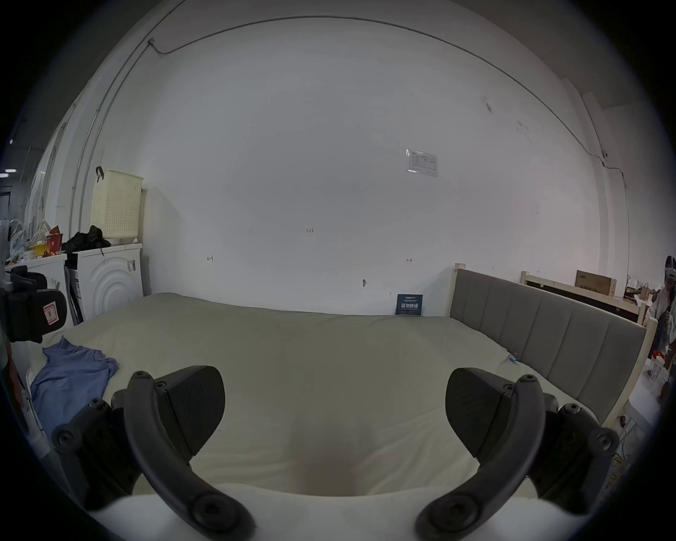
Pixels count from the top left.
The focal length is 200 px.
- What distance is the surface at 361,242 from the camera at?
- Its depth is about 114.0 cm.
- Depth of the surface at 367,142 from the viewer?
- 105.4 cm from the camera.
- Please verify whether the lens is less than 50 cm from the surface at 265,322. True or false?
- False.
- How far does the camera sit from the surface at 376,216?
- Maybe 112.5 cm.
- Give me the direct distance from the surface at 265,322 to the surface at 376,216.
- I get 83.3 cm.
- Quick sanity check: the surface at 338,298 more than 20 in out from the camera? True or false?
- True.
